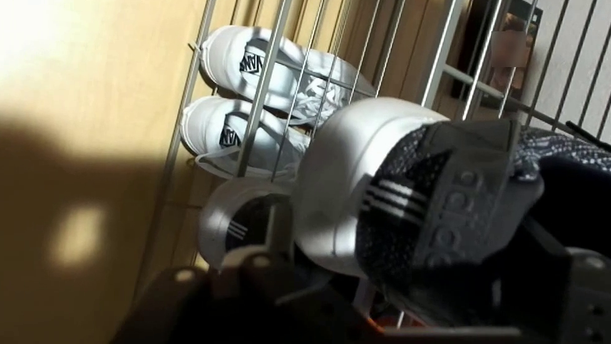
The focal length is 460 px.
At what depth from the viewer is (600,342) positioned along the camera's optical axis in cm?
8.3

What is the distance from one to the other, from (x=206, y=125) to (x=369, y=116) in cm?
35.9

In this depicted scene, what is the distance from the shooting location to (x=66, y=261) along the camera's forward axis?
22.44 inches

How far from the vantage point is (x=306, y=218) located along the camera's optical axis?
0.18 metres

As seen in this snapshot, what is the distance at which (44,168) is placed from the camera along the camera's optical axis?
53.5 centimetres

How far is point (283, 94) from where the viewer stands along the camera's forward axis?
1.804 ft

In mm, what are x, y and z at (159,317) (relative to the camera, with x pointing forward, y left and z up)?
(97, 31, -31)

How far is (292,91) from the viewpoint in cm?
55.2

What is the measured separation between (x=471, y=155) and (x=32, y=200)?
539 mm

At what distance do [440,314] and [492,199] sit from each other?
40mm

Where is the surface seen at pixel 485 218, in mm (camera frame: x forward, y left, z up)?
(138, -54, -14)

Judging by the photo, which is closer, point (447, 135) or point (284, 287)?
point (284, 287)

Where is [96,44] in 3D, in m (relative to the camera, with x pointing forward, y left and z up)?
(0.536, 0.242, 0.148)

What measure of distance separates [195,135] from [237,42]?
11.9cm

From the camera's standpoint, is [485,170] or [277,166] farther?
[277,166]

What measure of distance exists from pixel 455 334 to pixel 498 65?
862mm

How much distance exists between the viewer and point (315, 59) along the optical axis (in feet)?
1.90

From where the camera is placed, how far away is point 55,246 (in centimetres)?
56.0

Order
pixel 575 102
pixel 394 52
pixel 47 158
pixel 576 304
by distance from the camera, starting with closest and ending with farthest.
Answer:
pixel 576 304
pixel 47 158
pixel 394 52
pixel 575 102

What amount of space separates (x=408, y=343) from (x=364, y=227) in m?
0.08

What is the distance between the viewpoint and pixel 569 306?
9.4cm

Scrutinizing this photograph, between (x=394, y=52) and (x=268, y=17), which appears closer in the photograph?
(x=268, y=17)

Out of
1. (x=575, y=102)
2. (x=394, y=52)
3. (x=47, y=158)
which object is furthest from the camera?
(x=575, y=102)
